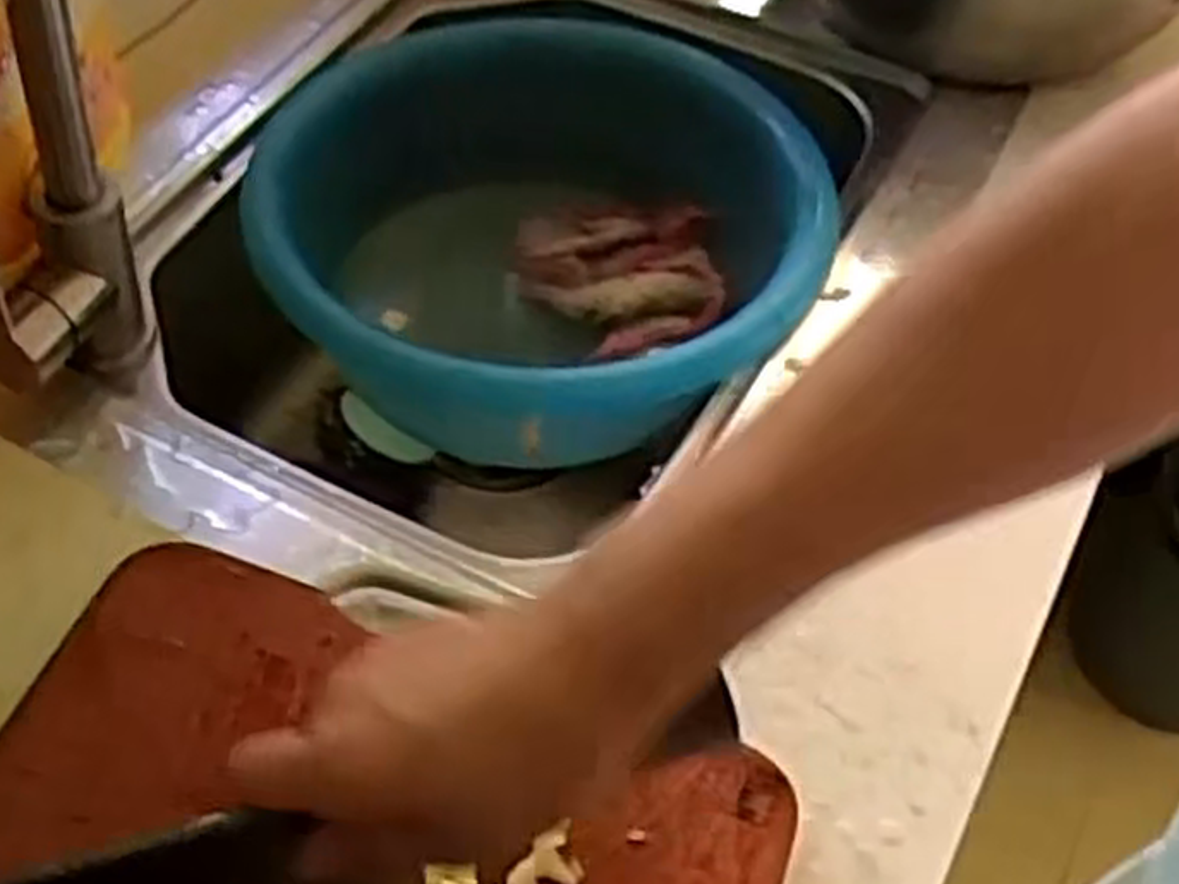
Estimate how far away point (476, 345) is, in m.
0.710
